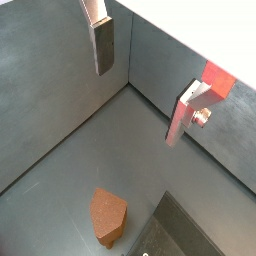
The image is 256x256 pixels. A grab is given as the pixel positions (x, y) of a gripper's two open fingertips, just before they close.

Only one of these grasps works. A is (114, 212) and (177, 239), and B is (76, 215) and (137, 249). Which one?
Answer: B

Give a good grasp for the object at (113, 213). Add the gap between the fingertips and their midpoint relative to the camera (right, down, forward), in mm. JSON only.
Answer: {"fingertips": [[87, 236], [133, 207]], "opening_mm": 62, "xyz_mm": [-17, 87, 197]}

